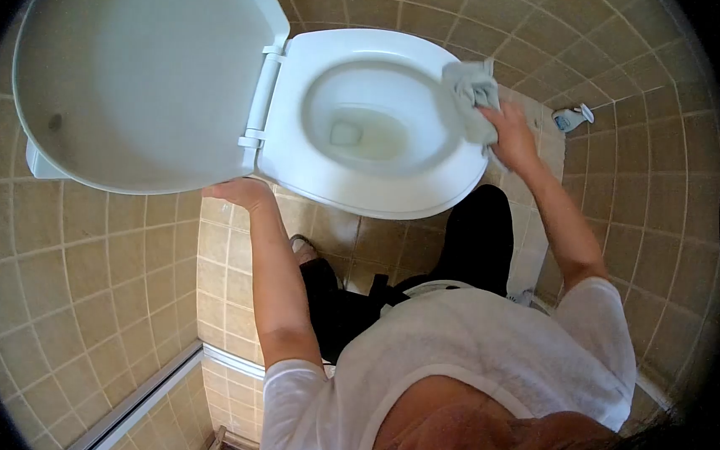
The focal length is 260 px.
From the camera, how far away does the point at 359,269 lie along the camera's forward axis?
2.783 ft

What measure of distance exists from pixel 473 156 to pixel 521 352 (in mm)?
328

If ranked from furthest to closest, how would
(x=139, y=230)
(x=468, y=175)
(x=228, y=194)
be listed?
(x=139, y=230), (x=468, y=175), (x=228, y=194)

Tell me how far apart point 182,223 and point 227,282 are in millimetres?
285

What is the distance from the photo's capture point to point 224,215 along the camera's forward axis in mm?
850

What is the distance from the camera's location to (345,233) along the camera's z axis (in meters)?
0.825

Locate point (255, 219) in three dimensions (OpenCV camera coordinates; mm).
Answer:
(-157, -8, 367)

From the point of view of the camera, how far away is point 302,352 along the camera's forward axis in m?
0.320

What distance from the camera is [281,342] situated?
0.325 meters

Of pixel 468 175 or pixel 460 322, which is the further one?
pixel 468 175

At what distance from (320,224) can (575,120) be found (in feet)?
3.315

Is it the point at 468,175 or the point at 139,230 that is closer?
the point at 468,175

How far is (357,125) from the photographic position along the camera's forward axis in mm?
635

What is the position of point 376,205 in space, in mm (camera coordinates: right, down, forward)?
(29, -35, 462)

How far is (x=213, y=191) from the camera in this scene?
31.2 centimetres

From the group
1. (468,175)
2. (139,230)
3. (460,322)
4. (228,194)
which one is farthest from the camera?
(139,230)

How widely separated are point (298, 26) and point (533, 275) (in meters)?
1.213

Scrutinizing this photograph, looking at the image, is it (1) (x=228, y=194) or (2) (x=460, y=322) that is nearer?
(2) (x=460, y=322)

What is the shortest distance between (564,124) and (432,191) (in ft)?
2.432

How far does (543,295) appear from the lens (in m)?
0.797

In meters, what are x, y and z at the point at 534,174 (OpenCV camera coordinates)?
(0.277, -0.079, 0.333)

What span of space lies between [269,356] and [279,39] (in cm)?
54.4

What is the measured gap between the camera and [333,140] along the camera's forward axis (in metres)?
0.654
